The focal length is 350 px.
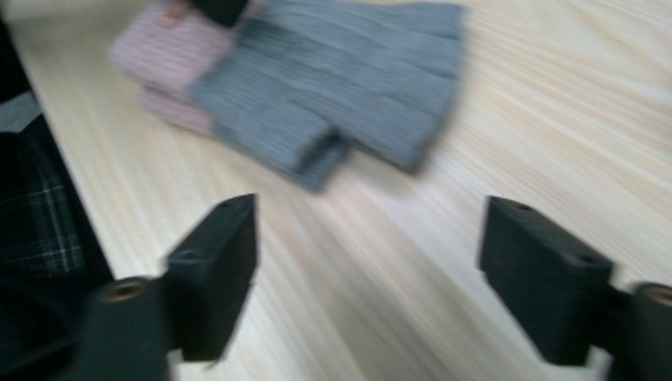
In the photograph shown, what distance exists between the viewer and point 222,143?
173mm

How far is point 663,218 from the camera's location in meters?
0.124

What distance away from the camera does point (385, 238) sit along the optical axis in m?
0.138

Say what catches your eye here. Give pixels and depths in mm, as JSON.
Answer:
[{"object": "glove", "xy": [349, 72], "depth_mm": 166}]

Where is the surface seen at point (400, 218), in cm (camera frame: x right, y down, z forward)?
(2.6, 1.1, 14.1)

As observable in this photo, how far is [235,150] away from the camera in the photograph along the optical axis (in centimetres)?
17.0

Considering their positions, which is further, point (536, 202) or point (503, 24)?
point (503, 24)

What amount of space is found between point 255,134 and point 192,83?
45 millimetres

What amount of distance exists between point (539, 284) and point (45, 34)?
337 millimetres

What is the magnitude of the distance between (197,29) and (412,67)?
10.8 centimetres

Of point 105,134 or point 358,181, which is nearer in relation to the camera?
point 358,181

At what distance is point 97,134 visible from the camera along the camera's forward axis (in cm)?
19.2

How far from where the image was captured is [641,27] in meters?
0.164

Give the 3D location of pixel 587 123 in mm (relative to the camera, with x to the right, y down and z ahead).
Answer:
(108, -29, 146)

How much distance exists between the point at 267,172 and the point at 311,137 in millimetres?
28

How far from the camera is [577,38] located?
167 millimetres

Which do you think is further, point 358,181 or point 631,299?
point 358,181

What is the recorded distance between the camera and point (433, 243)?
134 millimetres
